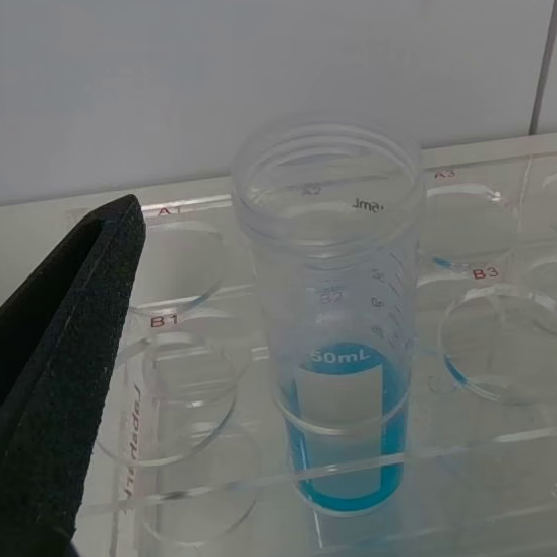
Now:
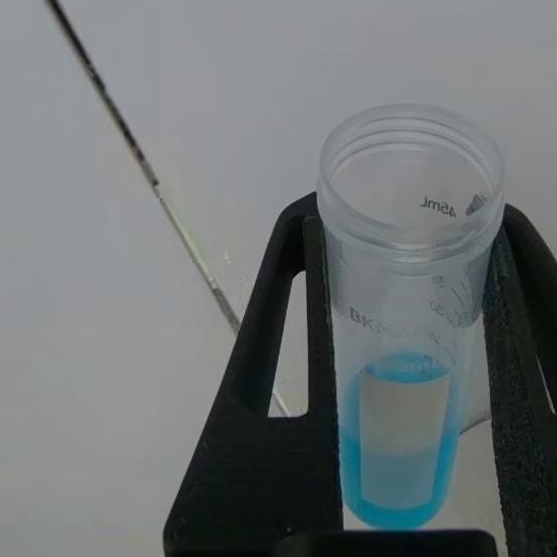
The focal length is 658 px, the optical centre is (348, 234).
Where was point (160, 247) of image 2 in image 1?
out of view
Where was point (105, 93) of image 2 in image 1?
out of view
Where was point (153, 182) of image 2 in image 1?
out of view
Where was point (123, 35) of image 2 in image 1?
out of view
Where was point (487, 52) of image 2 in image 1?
out of view
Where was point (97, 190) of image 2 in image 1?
out of view
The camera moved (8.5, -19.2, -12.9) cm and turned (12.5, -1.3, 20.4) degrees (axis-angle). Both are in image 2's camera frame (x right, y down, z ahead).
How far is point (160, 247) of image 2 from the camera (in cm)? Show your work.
Same point in image 1: out of view, so can't triangulate
Depth ≈ 31.0 cm
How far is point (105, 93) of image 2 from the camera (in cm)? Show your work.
Same point in image 1: out of view, so can't triangulate
Depth ≈ 27.0 cm
